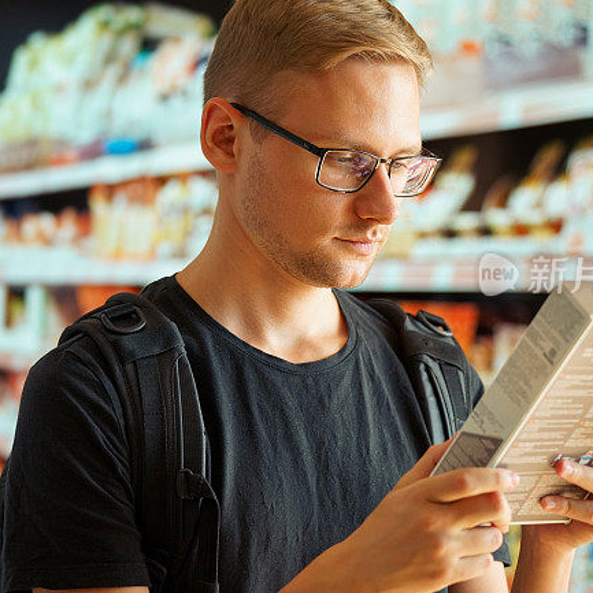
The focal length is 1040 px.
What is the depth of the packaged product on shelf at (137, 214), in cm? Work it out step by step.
Endpoints: (138, 178), (138, 261)
Actual size ≈ 31.7 cm
Size in pixels = 261 - 178 = 83 px
Distance from the camera = focal length · actual size / size in pixels = 1040 · 31.7 / 83 = 397.2 cm
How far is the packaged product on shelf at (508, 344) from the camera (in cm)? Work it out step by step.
Endpoints: (524, 325), (492, 376)
Actual size ≈ 16.3 cm
Size in pixels = √((524 - 492)² + (376 - 325)²) = 60 px
Distance from the camera = focal length · actual size / size in pixels = 1040 · 16.3 / 60 = 282.5 cm
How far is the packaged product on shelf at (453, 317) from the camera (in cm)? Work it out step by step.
Endpoints: (399, 301), (472, 352)
Actual size ≈ 25.2 cm
Size in pixels = √((472 - 399)² + (352 - 301)²) = 89 px
Distance from the camera = focal length · actual size / size in pixels = 1040 · 25.2 / 89 = 294.5 cm
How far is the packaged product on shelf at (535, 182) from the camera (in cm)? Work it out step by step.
Endpoints: (548, 143), (544, 235)
Actual size ≈ 24.6 cm
Size in pixels = √((548 - 544)² + (235 - 143)²) = 92 px
Distance from the camera = focal length · actual size / size in pixels = 1040 · 24.6 / 92 = 278.1 cm
